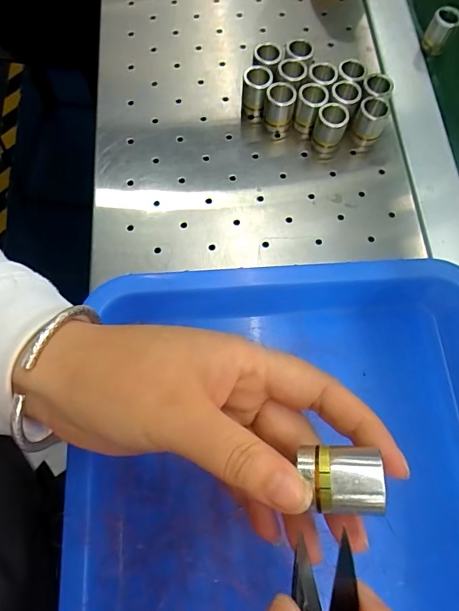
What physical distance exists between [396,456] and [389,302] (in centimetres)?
14.8

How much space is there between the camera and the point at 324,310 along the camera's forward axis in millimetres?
294

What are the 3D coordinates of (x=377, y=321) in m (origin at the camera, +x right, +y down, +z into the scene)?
(0.102, 0.011, 0.296)

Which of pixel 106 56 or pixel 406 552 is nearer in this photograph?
pixel 406 552

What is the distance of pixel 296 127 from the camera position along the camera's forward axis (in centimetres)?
34.5

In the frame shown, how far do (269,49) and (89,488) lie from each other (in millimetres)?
334

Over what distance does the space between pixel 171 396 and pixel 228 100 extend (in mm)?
285

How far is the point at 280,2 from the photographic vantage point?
1.288ft

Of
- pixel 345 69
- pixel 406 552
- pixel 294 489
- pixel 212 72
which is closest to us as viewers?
pixel 294 489

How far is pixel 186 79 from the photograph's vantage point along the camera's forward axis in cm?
35.9

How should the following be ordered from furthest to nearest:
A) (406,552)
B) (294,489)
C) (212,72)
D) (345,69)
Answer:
(212,72), (345,69), (406,552), (294,489)

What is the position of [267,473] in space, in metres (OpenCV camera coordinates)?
(0.013, 0.058, 0.146)

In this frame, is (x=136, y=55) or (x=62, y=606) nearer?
(x=62, y=606)

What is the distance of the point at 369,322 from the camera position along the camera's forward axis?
297 mm

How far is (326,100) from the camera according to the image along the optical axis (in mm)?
320

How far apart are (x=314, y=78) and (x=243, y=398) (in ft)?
0.879

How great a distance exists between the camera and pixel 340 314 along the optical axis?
0.296 meters

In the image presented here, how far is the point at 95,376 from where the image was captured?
15.7 centimetres

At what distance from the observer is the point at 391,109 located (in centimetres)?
32.1

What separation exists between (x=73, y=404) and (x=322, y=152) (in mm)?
277

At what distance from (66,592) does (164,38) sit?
1.346 ft

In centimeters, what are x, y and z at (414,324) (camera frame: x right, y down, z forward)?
(12.5, 1.3, 29.0)

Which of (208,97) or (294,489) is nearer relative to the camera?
(294,489)
